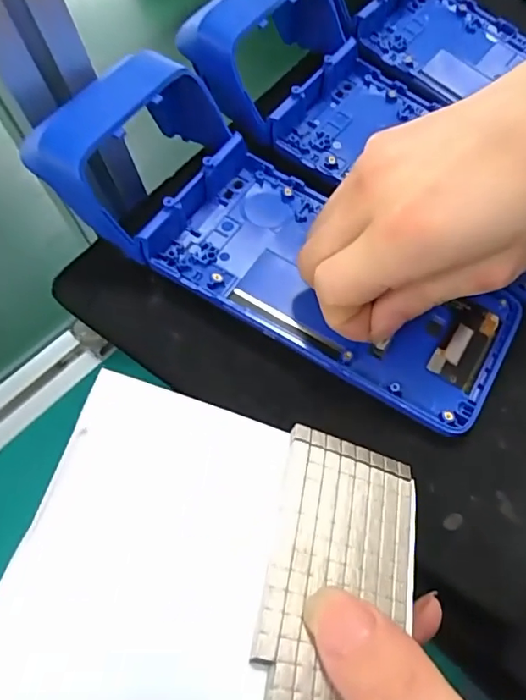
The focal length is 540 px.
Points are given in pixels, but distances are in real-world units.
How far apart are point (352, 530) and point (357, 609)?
2.9 cm

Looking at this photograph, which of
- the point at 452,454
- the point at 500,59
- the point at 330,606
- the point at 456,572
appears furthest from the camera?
the point at 500,59

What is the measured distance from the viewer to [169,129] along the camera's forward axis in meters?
0.291

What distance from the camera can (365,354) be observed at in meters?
0.237

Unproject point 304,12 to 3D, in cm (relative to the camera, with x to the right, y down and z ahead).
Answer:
(2.4, -18.7, 29.8)

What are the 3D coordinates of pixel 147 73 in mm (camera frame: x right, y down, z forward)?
(-49, -122, 248)

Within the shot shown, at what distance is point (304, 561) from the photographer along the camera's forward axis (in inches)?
6.54

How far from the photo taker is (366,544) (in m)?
0.177

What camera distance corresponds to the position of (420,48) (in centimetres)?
31.4

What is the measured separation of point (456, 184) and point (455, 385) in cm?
9.1

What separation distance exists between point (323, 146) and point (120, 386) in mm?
178

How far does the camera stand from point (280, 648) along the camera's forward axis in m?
0.151

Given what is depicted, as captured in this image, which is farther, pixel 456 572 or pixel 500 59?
pixel 500 59

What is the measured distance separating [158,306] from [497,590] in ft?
0.615

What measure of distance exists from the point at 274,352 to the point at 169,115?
0.135m

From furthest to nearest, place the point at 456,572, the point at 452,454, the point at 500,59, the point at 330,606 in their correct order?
the point at 500,59
the point at 452,454
the point at 456,572
the point at 330,606

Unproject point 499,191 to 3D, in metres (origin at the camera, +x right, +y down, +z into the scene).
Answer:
(0.081, -0.055, 0.176)

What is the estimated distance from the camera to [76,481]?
0.157 m

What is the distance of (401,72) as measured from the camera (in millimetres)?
303

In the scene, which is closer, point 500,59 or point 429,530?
point 429,530

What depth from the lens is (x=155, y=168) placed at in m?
0.310

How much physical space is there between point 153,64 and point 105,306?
11.0cm

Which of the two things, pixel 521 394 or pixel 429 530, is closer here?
pixel 429 530
